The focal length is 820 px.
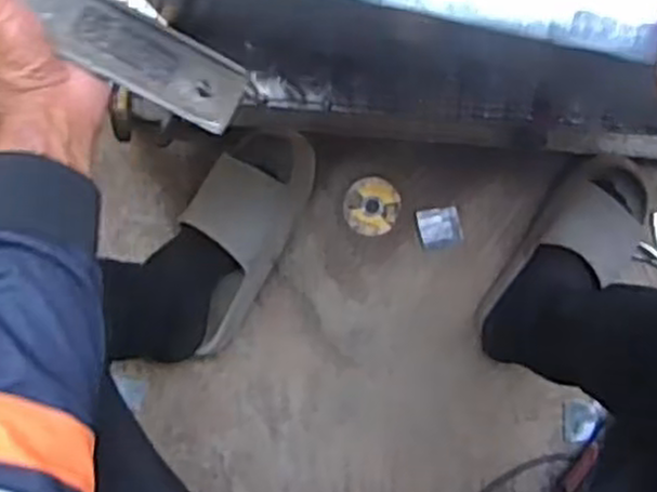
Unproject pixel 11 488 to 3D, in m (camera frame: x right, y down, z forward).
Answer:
(-0.141, 0.107, 0.378)

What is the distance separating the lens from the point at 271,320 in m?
0.979

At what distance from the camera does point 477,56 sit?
651 millimetres

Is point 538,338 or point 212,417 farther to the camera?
point 212,417

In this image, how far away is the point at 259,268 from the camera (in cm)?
88.9

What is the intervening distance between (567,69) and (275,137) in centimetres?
33.8

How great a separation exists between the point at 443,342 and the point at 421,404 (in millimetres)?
81

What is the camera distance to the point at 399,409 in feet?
3.266

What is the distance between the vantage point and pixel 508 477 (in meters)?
1.006

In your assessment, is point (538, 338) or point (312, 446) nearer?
point (538, 338)

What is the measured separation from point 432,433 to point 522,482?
12.9 centimetres

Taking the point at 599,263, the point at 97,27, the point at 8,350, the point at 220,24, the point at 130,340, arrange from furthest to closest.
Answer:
1. the point at 599,263
2. the point at 130,340
3. the point at 220,24
4. the point at 97,27
5. the point at 8,350

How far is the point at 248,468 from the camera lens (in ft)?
3.246

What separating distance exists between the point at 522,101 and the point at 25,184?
1.284 feet

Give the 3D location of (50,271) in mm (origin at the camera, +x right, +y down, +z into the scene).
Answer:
(-140, 13, 423)

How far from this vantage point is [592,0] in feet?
2.115

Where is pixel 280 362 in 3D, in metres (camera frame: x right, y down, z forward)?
(-0.056, 0.139, 0.989)

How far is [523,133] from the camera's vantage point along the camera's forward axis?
0.974 meters

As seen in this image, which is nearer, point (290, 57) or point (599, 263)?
point (290, 57)

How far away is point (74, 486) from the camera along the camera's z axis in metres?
0.402

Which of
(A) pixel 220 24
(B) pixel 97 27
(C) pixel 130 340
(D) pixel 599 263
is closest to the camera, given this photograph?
(B) pixel 97 27

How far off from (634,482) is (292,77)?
38.9cm

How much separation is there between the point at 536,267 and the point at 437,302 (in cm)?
12.9
